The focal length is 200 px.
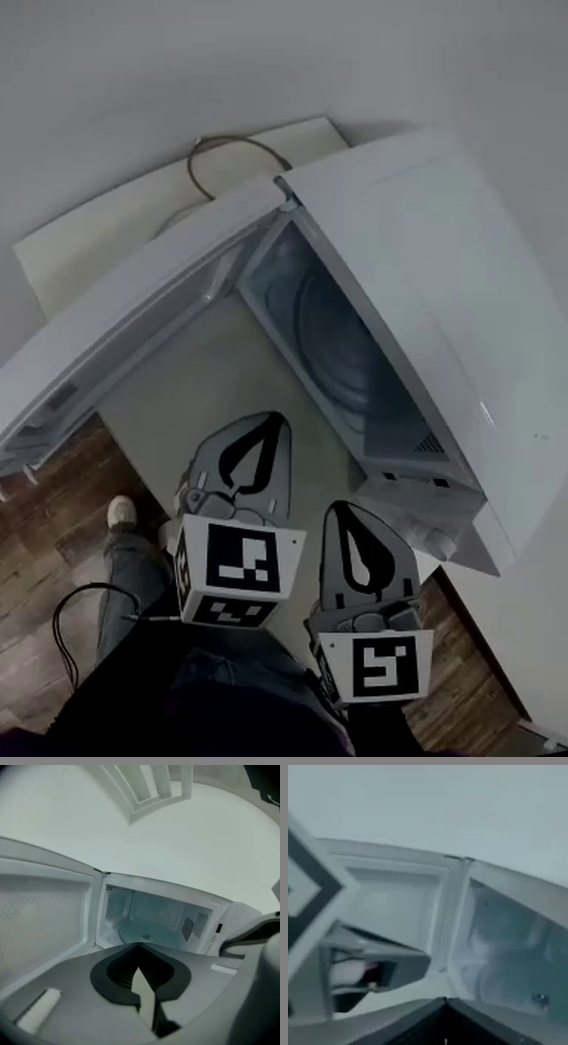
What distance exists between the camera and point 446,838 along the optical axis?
1.775 ft

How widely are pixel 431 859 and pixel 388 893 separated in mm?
88

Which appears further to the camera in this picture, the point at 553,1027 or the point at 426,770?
the point at 426,770

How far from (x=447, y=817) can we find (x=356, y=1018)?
1.777ft

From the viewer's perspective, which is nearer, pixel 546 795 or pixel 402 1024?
pixel 402 1024

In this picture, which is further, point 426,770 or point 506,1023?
point 426,770

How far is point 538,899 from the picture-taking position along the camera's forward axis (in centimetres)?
17.6

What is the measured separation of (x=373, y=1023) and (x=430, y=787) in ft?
1.84

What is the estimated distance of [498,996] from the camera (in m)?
0.31

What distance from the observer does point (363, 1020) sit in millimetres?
77

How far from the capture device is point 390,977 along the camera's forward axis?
0.14 meters

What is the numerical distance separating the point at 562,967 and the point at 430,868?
37.5 cm

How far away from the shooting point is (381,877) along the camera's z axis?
30.2 centimetres

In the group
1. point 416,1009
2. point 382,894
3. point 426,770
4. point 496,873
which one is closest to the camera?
point 416,1009

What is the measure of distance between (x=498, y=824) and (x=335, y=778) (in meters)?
0.48

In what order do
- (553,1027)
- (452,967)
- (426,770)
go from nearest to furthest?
(553,1027) → (452,967) → (426,770)

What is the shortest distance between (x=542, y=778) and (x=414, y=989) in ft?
2.37

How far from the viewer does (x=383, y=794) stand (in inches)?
19.00

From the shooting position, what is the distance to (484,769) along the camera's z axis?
1.613 feet

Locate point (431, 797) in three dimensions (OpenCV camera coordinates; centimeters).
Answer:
(0.7, -29.5, 50.2)

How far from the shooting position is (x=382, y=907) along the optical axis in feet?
1.06

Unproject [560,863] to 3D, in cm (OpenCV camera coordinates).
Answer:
(42.8, -13.5, 54.4)

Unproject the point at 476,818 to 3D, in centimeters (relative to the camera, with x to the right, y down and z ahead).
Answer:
(13.9, -25.3, 53.5)
